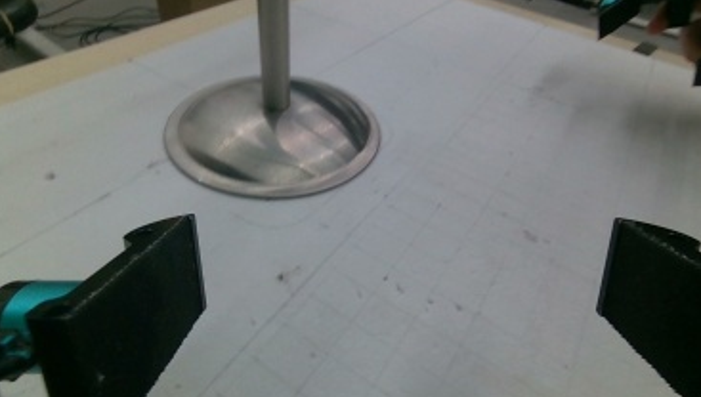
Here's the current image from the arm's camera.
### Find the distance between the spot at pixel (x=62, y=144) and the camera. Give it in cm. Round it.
26

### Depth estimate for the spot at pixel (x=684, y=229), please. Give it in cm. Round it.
26

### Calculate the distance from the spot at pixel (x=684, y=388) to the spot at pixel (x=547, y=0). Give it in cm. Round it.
330

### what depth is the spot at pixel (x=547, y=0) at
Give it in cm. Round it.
279

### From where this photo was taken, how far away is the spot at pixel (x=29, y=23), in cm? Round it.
92

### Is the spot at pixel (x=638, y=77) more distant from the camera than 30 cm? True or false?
True

